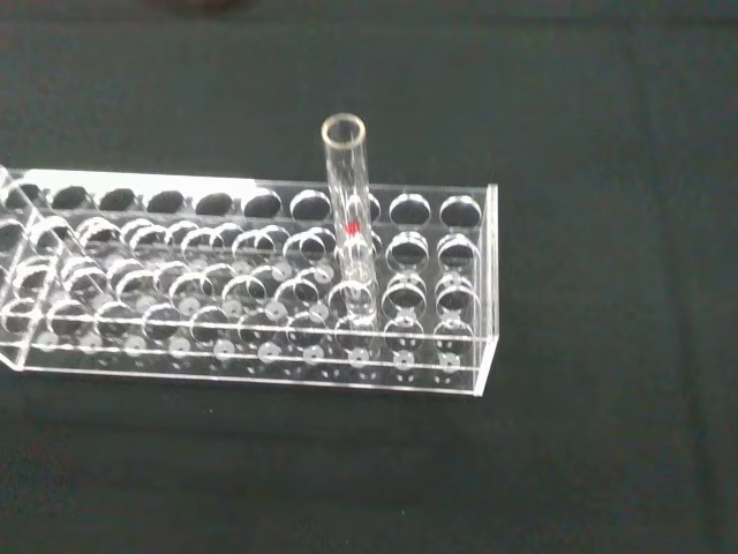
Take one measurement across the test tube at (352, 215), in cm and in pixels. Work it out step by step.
Physical size ≈ 1.6 cm
Edge pixels: (334, 217), (371, 214)
Size in the image = √((371 - 334)² + (217 - 214)²) = 37 px
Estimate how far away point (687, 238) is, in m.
0.406
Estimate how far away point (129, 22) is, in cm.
51.2
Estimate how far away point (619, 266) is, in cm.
39.8
